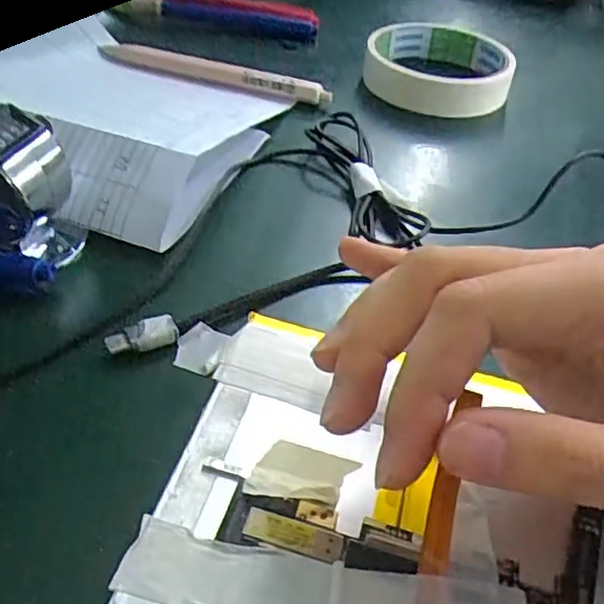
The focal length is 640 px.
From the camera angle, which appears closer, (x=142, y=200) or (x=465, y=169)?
(x=142, y=200)

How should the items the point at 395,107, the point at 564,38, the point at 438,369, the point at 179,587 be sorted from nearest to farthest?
the point at 438,369 → the point at 179,587 → the point at 395,107 → the point at 564,38

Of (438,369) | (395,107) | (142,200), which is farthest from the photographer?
(395,107)

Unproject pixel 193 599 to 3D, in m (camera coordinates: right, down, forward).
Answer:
(-0.026, 0.072, 0.156)

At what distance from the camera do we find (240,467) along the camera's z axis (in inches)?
7.33

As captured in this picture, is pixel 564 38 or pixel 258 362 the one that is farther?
pixel 564 38

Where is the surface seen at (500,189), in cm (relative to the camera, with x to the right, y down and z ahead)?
(10.2, -5.8, 32.9)

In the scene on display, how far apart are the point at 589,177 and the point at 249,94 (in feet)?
0.62

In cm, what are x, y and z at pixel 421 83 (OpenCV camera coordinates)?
(6.6, -12.1, 35.7)

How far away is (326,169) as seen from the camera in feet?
1.05

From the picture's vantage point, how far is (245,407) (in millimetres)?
202

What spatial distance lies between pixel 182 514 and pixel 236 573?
0.02m

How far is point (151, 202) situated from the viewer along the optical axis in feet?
0.85

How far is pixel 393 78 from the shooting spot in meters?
0.36

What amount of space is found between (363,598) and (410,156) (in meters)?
0.23

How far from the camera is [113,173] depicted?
0.861 feet

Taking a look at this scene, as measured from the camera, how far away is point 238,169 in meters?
0.30

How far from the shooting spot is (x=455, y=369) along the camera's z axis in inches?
5.25

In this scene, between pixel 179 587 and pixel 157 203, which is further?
pixel 157 203

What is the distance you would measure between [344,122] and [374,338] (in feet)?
0.68

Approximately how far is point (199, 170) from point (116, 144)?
3.7cm

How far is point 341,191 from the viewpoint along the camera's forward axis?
318 millimetres

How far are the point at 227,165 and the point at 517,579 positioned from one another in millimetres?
209
